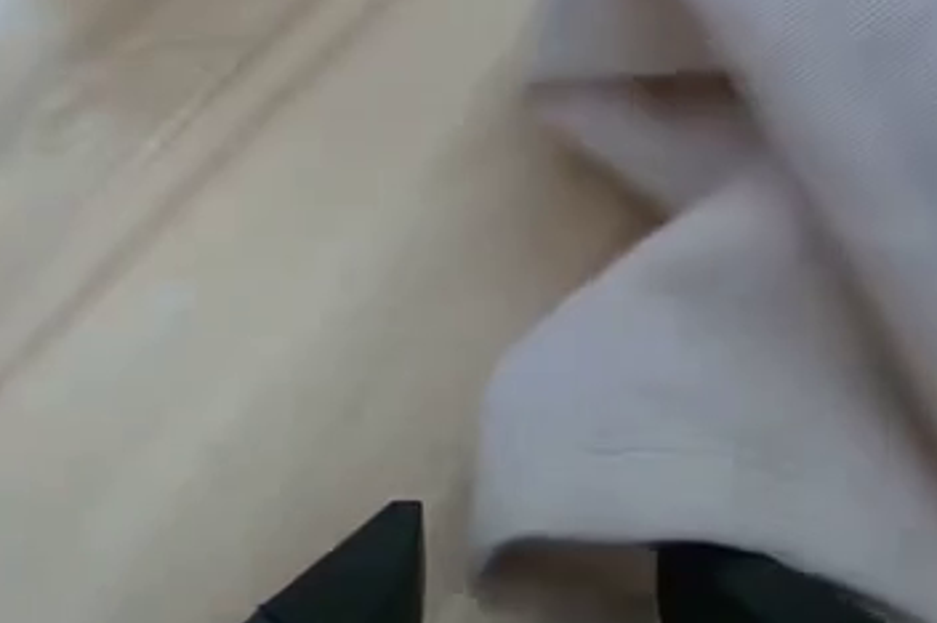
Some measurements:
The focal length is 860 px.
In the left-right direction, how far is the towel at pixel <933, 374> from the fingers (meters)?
0.047 m to the right
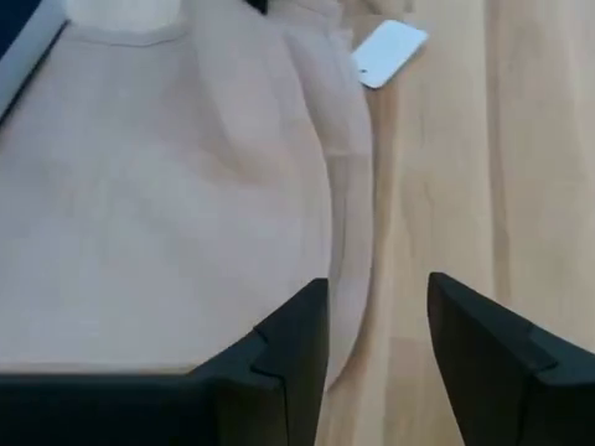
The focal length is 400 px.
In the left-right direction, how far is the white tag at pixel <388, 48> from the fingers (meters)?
0.019 m to the right
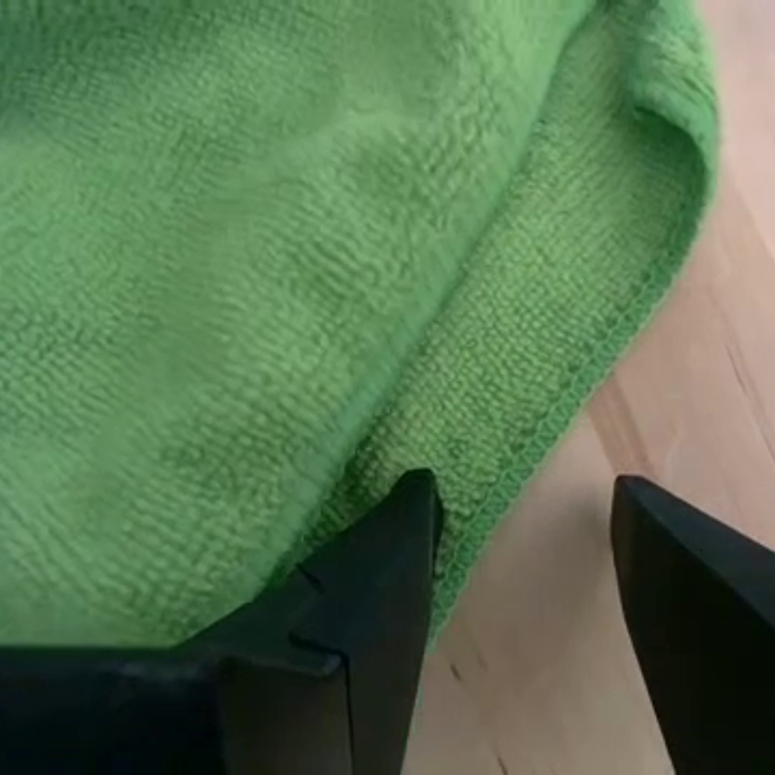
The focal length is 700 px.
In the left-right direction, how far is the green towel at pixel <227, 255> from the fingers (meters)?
0.046 m to the left
